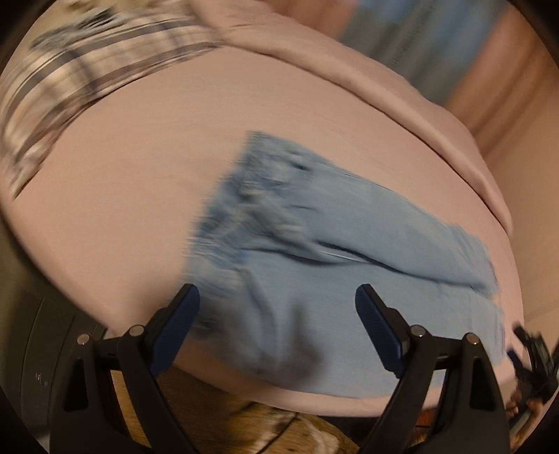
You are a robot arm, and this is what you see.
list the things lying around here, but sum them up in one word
fabrics
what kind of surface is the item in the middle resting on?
it's resting on a pale pink sheet.
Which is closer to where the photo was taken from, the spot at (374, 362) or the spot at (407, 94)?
The nearer one is the spot at (374, 362).
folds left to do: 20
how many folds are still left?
there are 20 folds left to do.
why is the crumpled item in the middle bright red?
it's not red, it's blue
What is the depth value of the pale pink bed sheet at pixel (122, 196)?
That's 17.5 centimeters.
